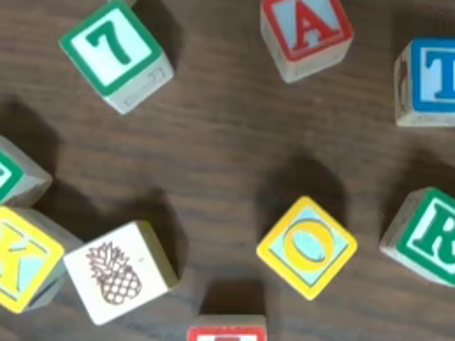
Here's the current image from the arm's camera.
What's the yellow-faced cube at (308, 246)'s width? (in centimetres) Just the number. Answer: 3.0
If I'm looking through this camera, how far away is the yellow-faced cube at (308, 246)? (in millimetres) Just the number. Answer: 220
